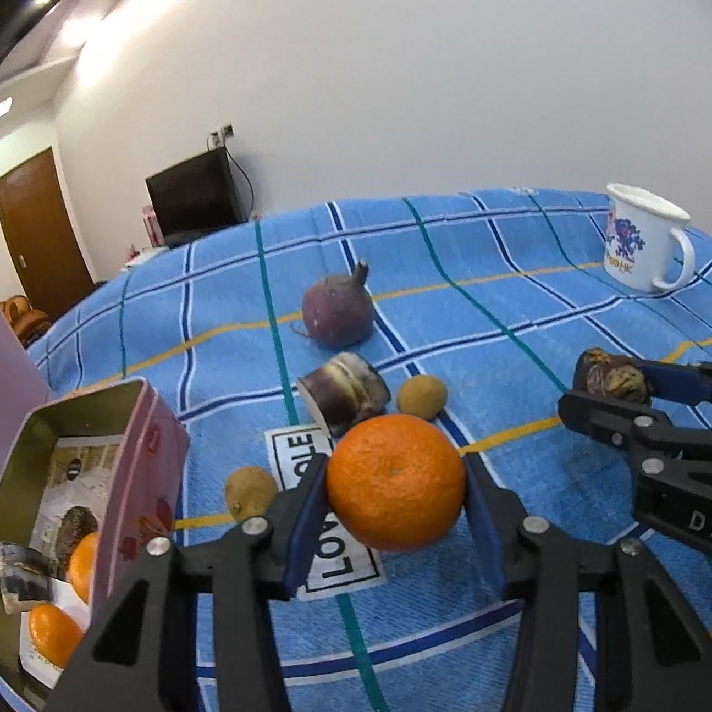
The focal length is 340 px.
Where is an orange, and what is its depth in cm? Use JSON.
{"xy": [396, 481], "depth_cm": 9.4}
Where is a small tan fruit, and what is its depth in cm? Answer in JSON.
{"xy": [250, 492], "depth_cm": 13.0}
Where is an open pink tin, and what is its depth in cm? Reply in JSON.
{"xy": [147, 468], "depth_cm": 12.6}
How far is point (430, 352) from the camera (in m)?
0.216
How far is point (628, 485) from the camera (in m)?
0.134
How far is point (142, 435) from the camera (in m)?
0.129
